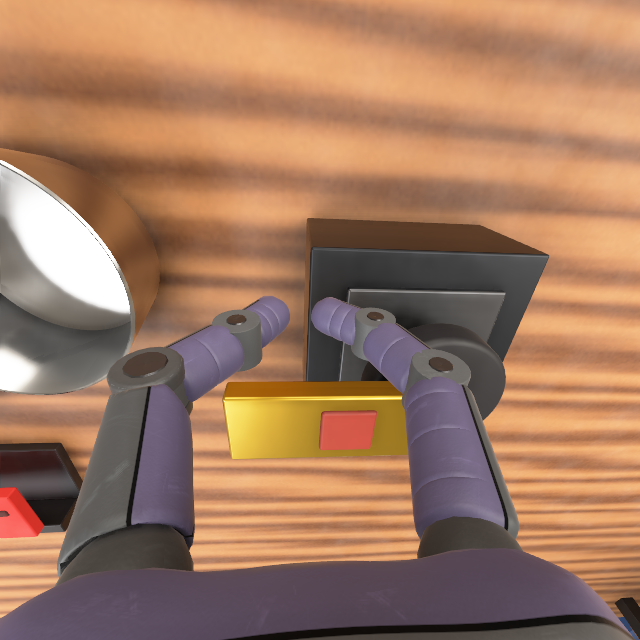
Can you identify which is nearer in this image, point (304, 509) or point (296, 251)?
point (296, 251)

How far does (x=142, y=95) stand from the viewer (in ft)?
0.705

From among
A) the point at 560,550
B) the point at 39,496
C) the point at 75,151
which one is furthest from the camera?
the point at 560,550

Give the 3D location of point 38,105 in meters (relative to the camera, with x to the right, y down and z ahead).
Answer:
(-0.200, -0.152, 0.214)

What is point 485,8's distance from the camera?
0.204 metres

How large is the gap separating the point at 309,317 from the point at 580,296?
30.9 cm

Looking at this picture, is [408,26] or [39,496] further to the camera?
[39,496]

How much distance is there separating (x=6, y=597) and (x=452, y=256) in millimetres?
971

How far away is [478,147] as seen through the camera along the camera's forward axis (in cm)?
24.6

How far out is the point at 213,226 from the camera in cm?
26.3

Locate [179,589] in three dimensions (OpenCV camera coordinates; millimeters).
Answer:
(-18, 34, 39)

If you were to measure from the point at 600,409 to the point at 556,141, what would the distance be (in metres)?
0.375

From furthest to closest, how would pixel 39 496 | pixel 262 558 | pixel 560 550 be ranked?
pixel 560 550 > pixel 262 558 > pixel 39 496

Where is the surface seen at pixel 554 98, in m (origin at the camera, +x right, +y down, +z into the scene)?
(0.181, -0.171, 0.232)

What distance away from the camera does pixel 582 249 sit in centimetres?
29.7

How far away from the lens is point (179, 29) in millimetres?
199

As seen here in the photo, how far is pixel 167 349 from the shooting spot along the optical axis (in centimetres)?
9.1

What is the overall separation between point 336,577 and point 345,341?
8.9cm

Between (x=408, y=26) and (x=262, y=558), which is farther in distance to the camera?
(x=262, y=558)

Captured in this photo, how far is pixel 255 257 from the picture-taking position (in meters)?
0.279

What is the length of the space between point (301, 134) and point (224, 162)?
0.211 feet

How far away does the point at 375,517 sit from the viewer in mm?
521

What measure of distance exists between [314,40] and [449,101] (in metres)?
0.108
